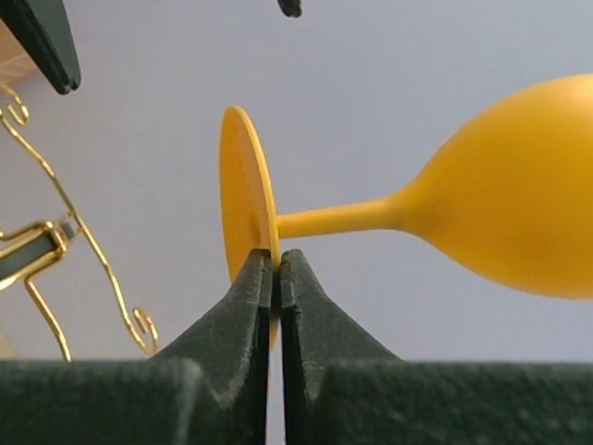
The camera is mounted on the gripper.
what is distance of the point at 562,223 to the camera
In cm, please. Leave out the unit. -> 17.0
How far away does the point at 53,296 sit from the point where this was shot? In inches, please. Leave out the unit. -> 31.3
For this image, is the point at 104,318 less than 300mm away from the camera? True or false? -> False.
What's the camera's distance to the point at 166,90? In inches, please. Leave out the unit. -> 30.0
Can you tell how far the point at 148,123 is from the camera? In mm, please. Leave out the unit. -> 768
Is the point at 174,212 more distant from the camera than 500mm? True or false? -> True.
